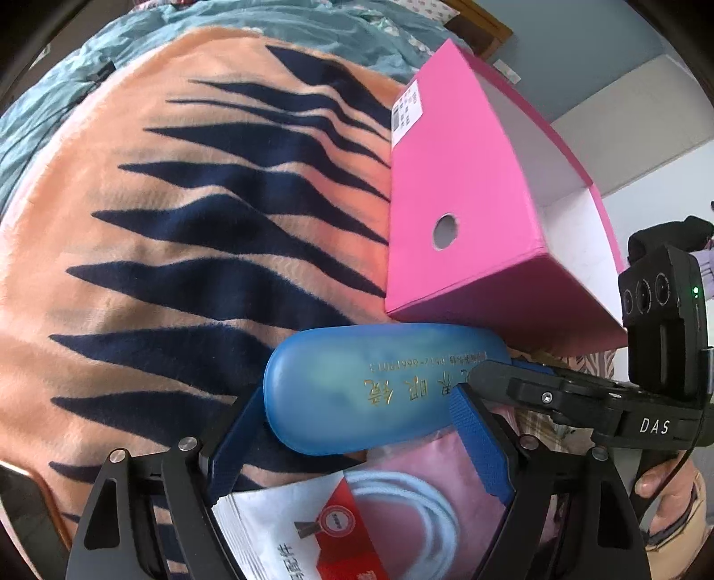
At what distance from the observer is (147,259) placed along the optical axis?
111mm

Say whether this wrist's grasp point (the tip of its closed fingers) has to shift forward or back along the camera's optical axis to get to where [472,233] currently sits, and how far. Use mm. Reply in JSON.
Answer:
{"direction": "back", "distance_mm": 21}

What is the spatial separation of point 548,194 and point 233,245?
0.404 metres

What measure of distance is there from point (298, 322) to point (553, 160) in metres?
0.348

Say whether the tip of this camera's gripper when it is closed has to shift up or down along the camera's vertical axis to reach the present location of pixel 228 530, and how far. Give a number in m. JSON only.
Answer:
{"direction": "down", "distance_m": 0.077}

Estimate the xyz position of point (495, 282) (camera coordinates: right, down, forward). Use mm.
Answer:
(57, -14, 105)

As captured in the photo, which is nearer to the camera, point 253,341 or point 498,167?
point 498,167

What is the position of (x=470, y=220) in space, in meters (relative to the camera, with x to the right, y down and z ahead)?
(0.050, -0.043, 0.112)

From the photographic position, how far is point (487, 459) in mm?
73

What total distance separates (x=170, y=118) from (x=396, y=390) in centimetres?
23.9

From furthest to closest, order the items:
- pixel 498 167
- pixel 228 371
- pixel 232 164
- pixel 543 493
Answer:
pixel 232 164, pixel 228 371, pixel 498 167, pixel 543 493

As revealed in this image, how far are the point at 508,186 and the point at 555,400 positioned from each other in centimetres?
8.8

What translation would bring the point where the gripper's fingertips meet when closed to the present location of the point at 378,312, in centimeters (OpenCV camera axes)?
(1.2, -3.6, 3.6)

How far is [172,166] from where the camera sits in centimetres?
12.5

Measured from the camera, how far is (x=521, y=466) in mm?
63

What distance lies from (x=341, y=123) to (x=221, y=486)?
254 mm

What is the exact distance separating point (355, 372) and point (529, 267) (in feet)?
0.268

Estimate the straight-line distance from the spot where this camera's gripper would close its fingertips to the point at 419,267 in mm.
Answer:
70

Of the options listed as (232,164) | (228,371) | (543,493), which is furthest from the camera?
(232,164)

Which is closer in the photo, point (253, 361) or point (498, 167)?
point (498, 167)

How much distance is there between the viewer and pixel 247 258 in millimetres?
137

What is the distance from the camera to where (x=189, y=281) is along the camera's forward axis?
12.1 centimetres

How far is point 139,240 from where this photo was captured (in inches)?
4.36

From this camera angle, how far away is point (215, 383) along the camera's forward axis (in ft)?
0.378

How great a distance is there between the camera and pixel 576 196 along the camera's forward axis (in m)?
0.274

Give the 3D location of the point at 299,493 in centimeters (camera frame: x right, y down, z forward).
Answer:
(-3.0, 9.0, 11.5)

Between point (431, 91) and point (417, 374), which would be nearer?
point (417, 374)
